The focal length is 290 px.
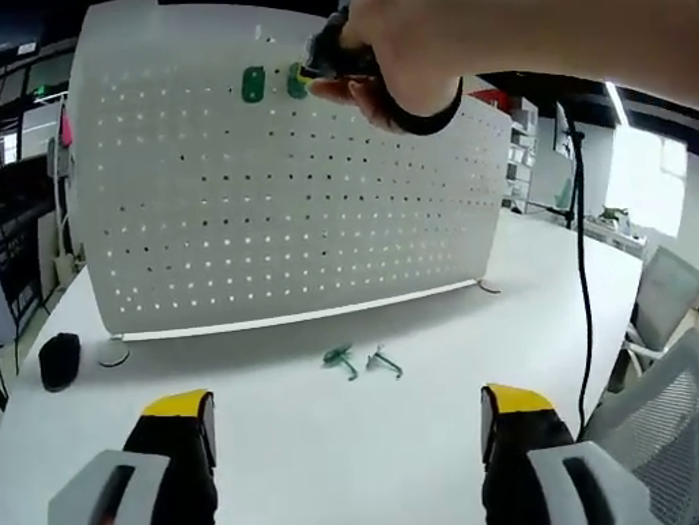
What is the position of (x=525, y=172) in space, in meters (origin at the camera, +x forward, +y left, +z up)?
(3.747, -2.767, 1.399)

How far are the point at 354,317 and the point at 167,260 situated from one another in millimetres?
279

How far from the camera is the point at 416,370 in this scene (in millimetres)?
334

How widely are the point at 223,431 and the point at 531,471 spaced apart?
0.260m

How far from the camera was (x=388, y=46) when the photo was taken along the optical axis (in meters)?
0.105

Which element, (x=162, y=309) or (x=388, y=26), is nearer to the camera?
(x=388, y=26)

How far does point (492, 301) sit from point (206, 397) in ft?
1.809

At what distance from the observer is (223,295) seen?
0.349 m

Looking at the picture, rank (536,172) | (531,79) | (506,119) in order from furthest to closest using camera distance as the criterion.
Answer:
1. (536,172)
2. (531,79)
3. (506,119)

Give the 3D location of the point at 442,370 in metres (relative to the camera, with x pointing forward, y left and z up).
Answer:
(0.334, -0.118, -0.137)

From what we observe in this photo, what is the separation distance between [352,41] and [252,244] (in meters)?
0.260

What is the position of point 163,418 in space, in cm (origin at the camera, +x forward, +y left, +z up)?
(7.2, 6.2, -5.3)

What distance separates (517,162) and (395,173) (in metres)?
4.243

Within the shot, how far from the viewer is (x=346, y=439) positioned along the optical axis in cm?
23.4

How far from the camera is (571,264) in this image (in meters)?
0.811

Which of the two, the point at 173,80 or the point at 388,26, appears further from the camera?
the point at 173,80

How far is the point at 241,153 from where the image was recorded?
29.6 cm

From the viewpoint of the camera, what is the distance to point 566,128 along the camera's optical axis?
1511 millimetres

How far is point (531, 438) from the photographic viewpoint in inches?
2.45

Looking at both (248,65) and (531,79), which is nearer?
(248,65)

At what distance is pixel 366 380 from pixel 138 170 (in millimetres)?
354

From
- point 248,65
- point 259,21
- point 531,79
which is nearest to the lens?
point 248,65

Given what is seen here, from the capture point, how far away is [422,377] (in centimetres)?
32.2
